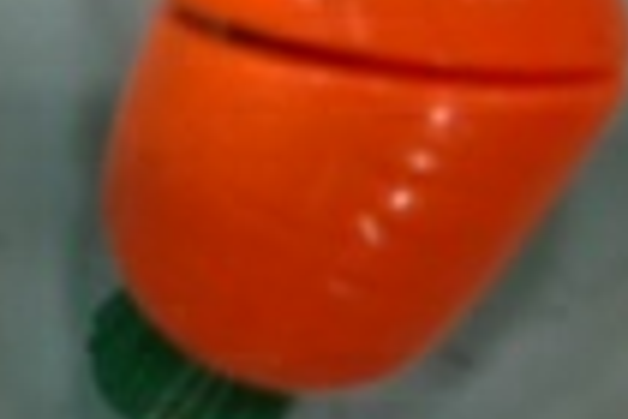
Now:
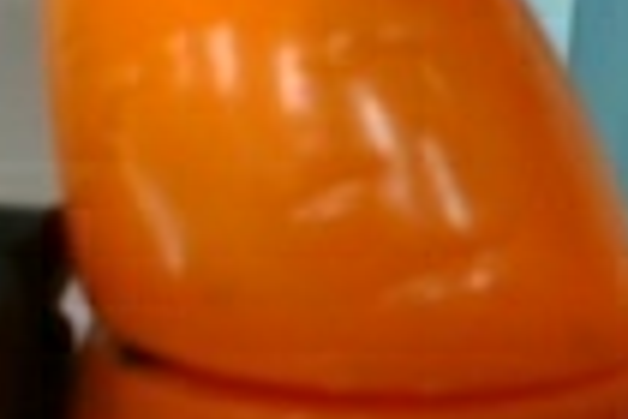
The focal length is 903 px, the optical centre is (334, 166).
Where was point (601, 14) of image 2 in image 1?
out of view
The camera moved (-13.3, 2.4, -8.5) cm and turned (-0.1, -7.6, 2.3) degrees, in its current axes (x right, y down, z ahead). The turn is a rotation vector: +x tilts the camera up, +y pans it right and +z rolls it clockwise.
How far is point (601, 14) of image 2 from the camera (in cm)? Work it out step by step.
Match in image 1: out of view, so can't triangulate
Estimated depth ≈ 18.4 cm
